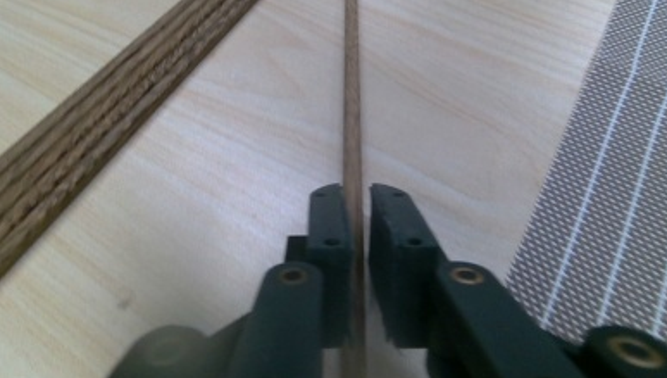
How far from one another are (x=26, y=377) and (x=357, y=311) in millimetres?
93

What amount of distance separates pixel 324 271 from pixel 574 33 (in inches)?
5.69

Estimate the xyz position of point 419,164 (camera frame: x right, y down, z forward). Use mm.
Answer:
(28, -8, 125)

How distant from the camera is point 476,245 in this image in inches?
4.44

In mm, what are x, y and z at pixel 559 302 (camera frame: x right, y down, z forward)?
(63, 32, 105)

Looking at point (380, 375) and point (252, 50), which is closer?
point (380, 375)

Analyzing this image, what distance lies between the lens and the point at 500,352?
0.052 m

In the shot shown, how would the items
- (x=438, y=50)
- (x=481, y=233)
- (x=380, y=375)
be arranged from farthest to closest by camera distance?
(x=438, y=50) > (x=481, y=233) > (x=380, y=375)

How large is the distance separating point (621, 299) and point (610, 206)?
0.028 metres

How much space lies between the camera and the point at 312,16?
155mm

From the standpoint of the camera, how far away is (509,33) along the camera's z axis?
149mm

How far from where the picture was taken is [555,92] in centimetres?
13.7

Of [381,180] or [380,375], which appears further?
[381,180]

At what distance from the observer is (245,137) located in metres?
0.130

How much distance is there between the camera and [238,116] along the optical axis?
13.4cm

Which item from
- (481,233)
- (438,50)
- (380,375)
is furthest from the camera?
(438,50)

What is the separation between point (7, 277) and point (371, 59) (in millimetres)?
141

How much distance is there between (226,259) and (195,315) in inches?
0.69

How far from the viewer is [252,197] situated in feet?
0.395

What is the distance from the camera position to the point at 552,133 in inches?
5.08

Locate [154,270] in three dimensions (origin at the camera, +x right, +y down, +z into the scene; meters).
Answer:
(-0.054, 0.024, 0.111)

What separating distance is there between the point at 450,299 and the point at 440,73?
4.00 inches

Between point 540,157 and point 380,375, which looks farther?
point 540,157
